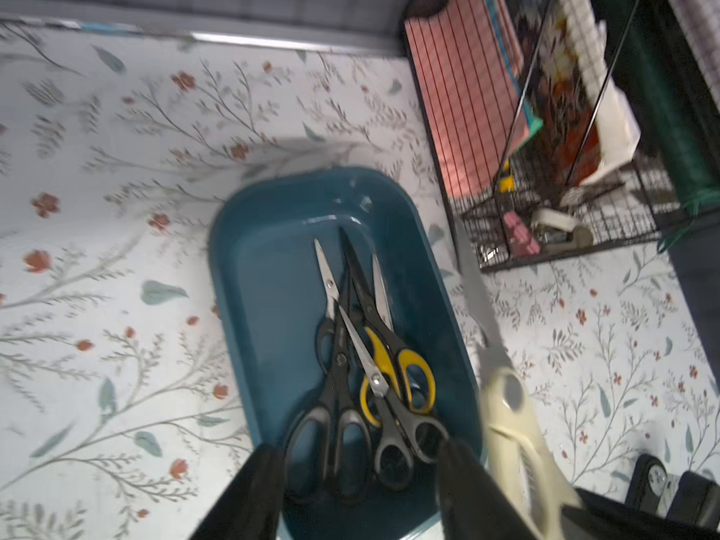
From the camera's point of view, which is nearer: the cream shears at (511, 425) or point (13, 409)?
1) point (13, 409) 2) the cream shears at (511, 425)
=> 2
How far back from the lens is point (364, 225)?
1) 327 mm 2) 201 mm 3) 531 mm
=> 1
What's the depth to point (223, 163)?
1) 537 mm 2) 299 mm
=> 2
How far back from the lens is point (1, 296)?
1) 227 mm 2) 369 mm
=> 1
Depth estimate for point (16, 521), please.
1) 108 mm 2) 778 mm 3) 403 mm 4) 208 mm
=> 4
